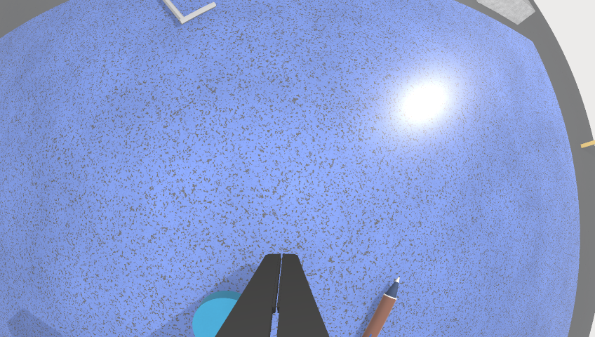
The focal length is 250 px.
Operator: Quick one: the spot at <306, 178> nearer the lens than the cap seen at <213, 312>?
Robot: no
Operator: Let me know the depth of the spot at <133, 196>. A rough figure will do.
Robot: 11 cm
Operator: Depth to the spot at <133, 160>, please. A rough figure will do.
Robot: 11 cm
Operator: What's the camera's distance to the spot at <238, 254>? A rough figure will do.
Robot: 12 cm
Operator: Depth reading at the spot at <249, 171>? A rough figure will do.
Robot: 12 cm
Operator: Estimate, in the real 3D scene, the distance from the spot at <422, 291> to the spot at <133, 196>. A rough figure will do.
Robot: 18 cm
Operator: Next, the distance between the cap seen at <213, 312> and the spot at <133, 160>. A rough figure will do.
Robot: 9 cm
Operator: How far back from the lens is the spot at <208, 153>? A rough figure will do.
Robot: 12 cm
